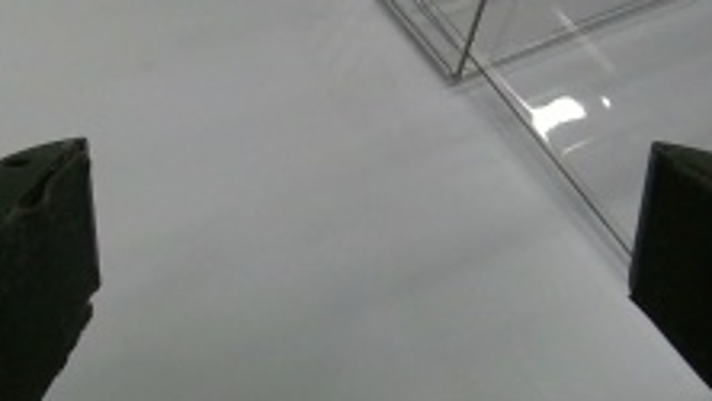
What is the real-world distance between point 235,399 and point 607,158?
12.3cm

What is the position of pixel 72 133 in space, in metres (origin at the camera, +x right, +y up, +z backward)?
(-0.078, 0.018, -0.184)

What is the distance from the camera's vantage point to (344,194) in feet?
0.610

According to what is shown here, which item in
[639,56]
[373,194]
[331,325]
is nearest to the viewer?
[331,325]

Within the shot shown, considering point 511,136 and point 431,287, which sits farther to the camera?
point 511,136

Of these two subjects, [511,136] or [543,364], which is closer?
[543,364]

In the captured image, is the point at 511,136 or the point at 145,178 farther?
the point at 511,136

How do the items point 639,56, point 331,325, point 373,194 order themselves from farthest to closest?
point 639,56 > point 373,194 > point 331,325

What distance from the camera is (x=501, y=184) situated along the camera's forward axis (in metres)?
0.195

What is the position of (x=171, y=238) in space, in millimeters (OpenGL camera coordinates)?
(-46, -9, -172)

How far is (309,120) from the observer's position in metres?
0.197

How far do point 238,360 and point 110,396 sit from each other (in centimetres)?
2.8

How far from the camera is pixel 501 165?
19.8 centimetres

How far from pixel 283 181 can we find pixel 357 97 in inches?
1.46

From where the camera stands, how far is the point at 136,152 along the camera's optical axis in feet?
0.603

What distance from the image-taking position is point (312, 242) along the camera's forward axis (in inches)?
6.97

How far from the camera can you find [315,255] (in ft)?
0.575

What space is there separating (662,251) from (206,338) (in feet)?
0.334

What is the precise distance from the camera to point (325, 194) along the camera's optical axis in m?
0.185

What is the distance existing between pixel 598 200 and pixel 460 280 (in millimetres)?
49

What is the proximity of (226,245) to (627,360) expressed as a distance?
0.099 m

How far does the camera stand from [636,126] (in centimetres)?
21.2

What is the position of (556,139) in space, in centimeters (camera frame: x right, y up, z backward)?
(5.7, 1.8, -20.6)
